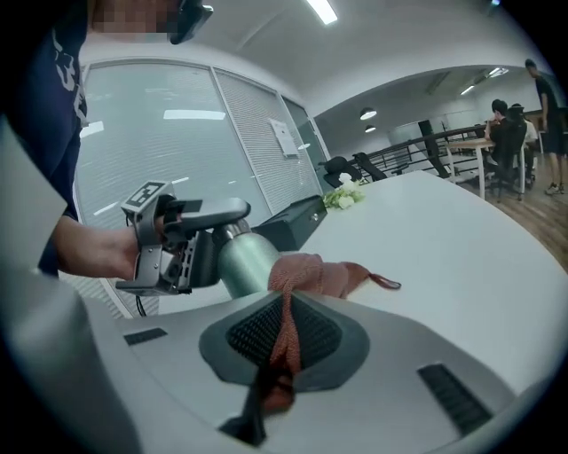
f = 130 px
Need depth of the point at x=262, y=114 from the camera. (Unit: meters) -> Around 1.236 m.
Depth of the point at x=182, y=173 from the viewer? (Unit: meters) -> It's roughly 0.637 m from the lens.
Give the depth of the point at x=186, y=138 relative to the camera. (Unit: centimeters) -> The depth is 65.4 cm.
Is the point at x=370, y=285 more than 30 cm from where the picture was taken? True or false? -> False.
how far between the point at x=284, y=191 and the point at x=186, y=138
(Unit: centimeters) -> Looks like 91.5 cm.
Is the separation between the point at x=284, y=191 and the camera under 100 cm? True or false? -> False.
